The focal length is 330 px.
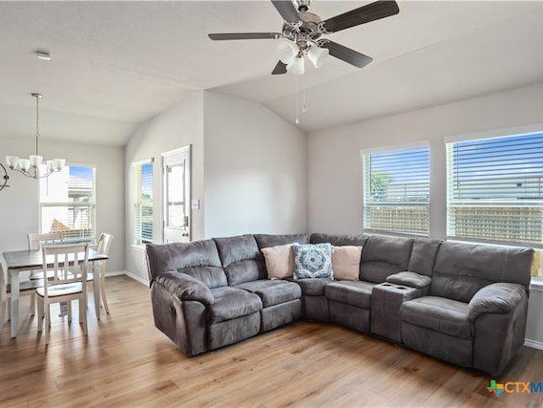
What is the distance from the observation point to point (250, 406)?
2253 mm

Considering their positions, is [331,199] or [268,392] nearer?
[268,392]

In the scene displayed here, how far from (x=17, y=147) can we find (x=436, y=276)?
20.6ft

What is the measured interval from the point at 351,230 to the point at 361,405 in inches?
109

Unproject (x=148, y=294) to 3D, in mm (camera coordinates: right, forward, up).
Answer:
(-1847, 4897, -1358)

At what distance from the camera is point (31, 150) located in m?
5.32

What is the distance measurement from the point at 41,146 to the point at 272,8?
4.92 m

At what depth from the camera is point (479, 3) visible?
2.41 meters

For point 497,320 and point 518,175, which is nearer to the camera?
point 497,320

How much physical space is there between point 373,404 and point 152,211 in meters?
4.40

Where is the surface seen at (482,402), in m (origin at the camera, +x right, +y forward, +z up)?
(1.46, 2.33, -1.38)

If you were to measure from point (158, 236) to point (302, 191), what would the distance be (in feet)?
7.90

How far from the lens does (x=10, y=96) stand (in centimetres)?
425

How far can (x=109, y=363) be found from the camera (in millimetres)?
2819

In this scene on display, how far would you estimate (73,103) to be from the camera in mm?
4603

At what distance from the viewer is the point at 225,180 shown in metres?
4.39

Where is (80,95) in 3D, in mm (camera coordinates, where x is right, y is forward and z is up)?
(-2505, 4262, 1428)

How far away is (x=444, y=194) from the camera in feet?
12.7

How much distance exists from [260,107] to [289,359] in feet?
11.2

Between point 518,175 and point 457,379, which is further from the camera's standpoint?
point 518,175

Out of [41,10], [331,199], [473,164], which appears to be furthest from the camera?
[331,199]

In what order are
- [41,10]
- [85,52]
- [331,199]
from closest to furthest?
[41,10]
[85,52]
[331,199]

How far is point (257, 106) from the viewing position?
189 inches
